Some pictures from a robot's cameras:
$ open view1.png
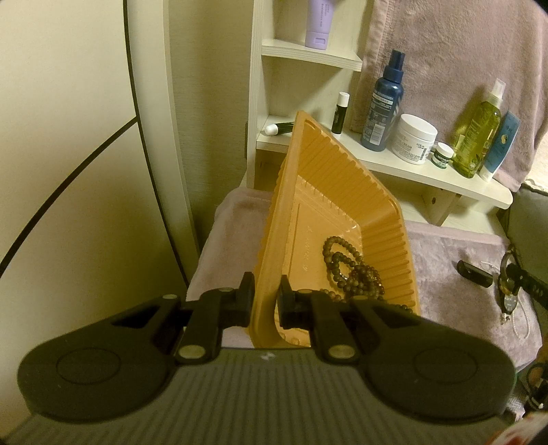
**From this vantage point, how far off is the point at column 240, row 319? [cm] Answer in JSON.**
{"result_cm": 8.7}

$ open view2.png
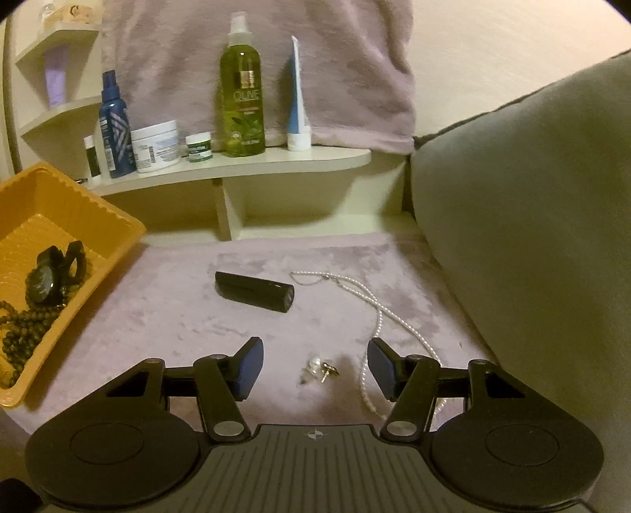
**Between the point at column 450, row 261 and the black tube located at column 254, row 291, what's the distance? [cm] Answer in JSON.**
{"result_cm": 17.6}

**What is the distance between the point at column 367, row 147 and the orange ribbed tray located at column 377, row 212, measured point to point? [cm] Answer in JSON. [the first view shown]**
{"result_cm": 9.7}

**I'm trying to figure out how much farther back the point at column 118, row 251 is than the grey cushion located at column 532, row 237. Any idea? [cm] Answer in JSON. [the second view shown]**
{"result_cm": 12.1}

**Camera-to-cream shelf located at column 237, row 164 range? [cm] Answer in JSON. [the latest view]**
{"result_cm": 28.8}

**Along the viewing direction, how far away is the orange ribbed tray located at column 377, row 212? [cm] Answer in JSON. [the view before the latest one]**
{"result_cm": 35.4}

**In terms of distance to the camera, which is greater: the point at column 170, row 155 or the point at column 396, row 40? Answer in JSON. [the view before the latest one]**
{"result": "point at column 170, row 155"}

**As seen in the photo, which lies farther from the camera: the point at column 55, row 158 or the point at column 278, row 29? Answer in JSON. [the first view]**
{"result": "point at column 278, row 29"}

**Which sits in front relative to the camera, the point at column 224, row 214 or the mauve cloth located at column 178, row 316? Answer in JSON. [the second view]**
{"result": "mauve cloth located at column 178, row 316"}

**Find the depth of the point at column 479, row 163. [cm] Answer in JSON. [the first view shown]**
{"result_cm": 30.7}

